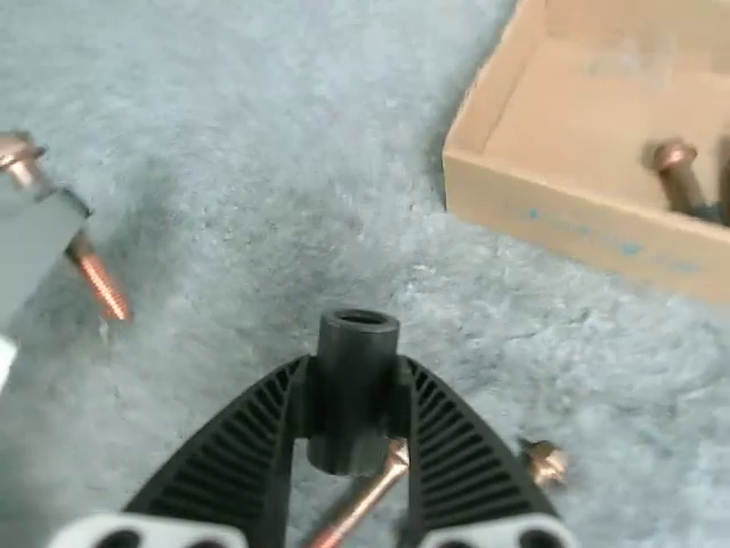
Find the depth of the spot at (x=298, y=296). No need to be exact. approx. 26 cm
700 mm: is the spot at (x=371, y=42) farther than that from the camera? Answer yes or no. no
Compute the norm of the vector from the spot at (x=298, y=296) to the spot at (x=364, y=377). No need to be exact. approx. 15 cm
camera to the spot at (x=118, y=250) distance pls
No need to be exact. approx. 30 cm
